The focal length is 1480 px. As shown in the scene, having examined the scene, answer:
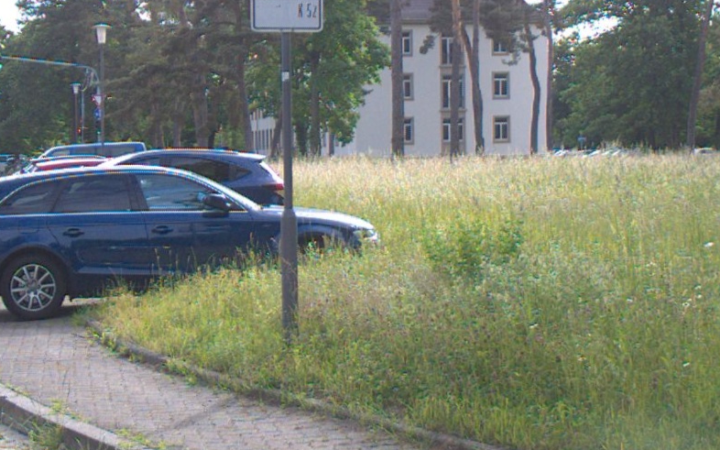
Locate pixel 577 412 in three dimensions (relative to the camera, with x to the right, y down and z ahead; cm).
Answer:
(108, 89, 746)

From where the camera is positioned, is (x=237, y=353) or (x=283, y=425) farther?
(x=237, y=353)

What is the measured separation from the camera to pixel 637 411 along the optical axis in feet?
23.8

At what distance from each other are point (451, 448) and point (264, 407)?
1.65 meters

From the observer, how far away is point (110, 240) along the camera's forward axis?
48.0 feet

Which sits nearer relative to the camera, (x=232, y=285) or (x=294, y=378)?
(x=294, y=378)

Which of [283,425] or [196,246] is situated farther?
[196,246]

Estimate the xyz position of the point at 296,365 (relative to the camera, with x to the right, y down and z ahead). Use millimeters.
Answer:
(-400, 832, 9252)

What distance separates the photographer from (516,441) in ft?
24.4

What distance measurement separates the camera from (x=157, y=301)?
12842mm

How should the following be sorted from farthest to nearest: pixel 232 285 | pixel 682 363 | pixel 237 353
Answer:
pixel 232 285, pixel 237 353, pixel 682 363

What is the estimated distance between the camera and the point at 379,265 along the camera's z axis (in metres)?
11.5

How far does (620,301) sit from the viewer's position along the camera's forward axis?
859 centimetres

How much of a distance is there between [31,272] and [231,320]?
4.25 meters

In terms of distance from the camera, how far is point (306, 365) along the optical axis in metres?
9.17

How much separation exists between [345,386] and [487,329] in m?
0.89

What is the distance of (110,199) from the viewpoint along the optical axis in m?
14.6

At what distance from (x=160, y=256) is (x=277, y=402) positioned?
5946 mm

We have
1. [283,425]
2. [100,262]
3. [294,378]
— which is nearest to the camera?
[283,425]

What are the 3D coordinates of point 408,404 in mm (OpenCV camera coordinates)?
(263, 945, 8274)

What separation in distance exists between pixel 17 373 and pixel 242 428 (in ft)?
8.79

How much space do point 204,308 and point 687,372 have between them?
190 inches

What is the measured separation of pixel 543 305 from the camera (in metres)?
9.21
